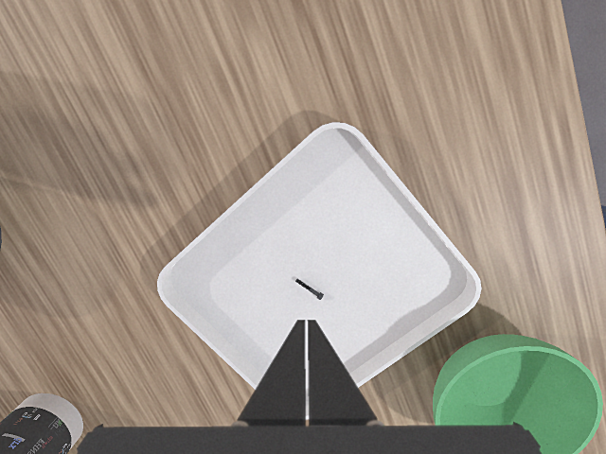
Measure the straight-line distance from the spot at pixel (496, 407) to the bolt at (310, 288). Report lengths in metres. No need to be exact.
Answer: Looks like 0.17 m.
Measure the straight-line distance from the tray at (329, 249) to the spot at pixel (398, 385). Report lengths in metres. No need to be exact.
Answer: Looks like 0.13 m.
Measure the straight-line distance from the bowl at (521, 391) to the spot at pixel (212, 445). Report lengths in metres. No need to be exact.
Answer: Looks like 0.27 m.
